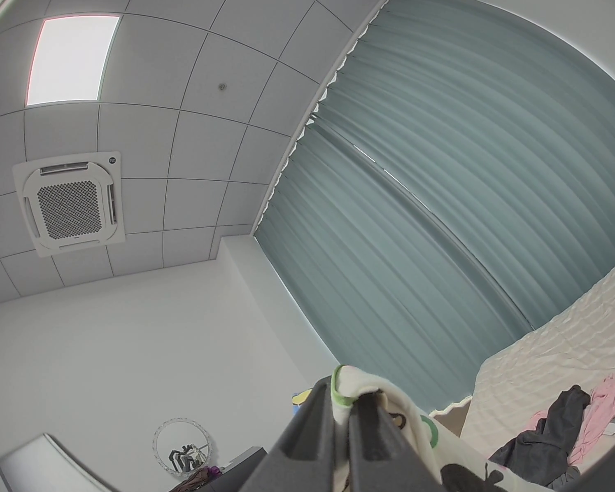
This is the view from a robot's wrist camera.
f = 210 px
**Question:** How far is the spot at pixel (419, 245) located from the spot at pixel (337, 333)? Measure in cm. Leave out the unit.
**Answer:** 123

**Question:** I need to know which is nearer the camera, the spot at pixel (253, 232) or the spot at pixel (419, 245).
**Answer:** spot at pixel (419, 245)

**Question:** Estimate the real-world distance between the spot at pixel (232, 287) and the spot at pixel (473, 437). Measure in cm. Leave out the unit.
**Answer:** 259

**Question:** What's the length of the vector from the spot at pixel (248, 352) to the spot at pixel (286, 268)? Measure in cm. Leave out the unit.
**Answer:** 104

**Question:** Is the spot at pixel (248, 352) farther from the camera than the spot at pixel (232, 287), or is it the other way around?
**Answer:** spot at pixel (232, 287)

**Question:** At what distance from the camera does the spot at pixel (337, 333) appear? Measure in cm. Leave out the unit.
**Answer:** 204

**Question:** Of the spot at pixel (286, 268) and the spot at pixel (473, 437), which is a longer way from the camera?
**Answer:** spot at pixel (286, 268)

